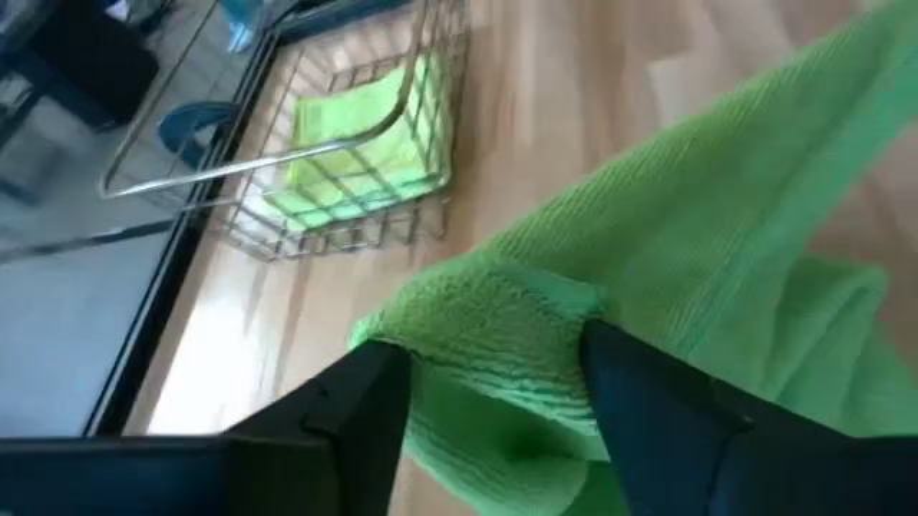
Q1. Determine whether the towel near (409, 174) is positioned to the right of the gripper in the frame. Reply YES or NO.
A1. NO.

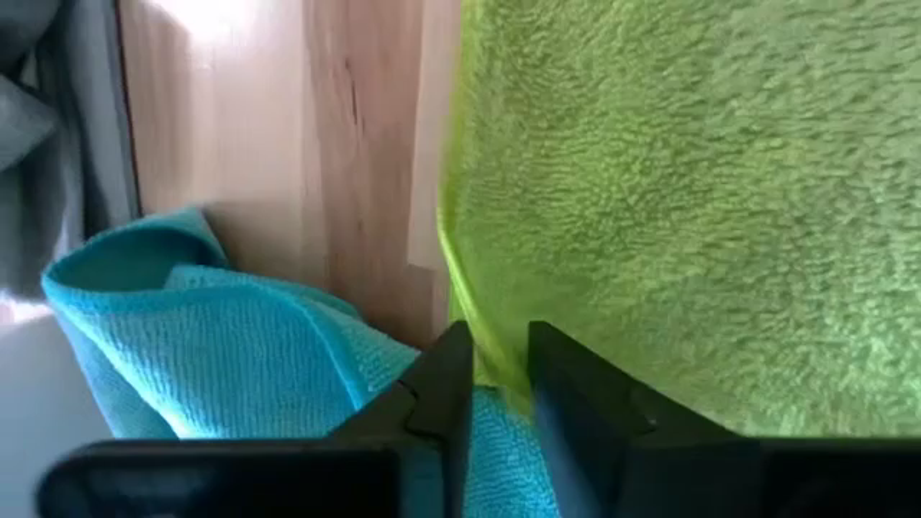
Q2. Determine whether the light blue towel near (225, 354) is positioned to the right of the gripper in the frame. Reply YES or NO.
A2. NO.

